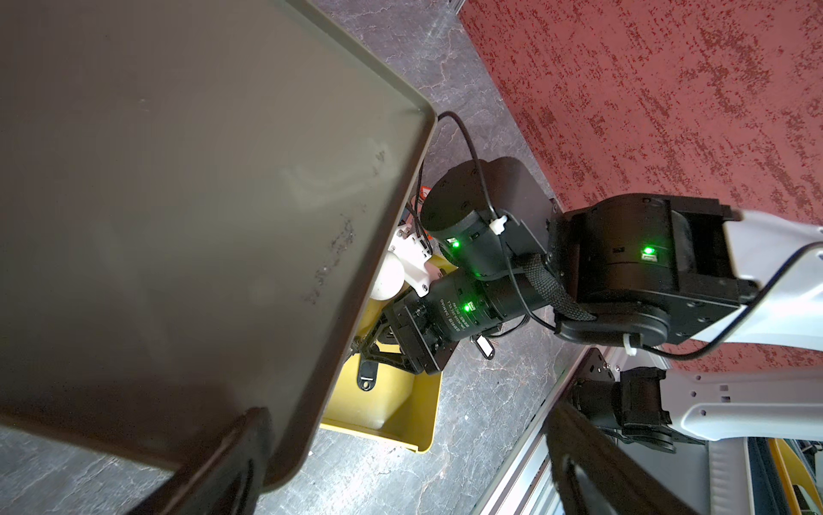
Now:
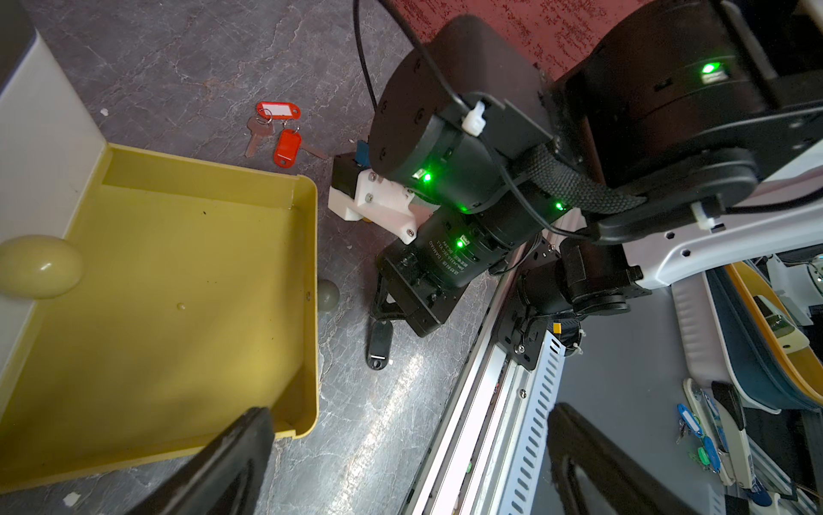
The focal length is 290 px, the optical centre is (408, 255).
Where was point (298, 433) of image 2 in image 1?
[420, 449]
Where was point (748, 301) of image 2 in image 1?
[787, 487]
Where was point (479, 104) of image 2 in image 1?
moved
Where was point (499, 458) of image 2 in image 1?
out of view
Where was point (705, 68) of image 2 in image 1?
moved
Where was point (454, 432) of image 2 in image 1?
[498, 499]
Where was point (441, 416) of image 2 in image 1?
[491, 479]
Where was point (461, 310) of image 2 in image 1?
[523, 394]
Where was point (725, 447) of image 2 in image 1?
out of view
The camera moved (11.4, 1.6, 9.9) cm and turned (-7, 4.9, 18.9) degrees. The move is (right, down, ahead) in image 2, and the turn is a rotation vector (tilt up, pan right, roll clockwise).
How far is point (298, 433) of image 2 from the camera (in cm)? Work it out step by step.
Match in image 1: (420, 449)
Lens distortion: small, but non-square pixels can throw off triangulation
Depth by eye: about 20.4 cm
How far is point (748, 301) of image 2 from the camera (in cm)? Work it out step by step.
Match in image 1: (787, 487)
Lens distortion: small, but non-square pixels can throw off triangulation
Depth by eye: about 49.6 cm
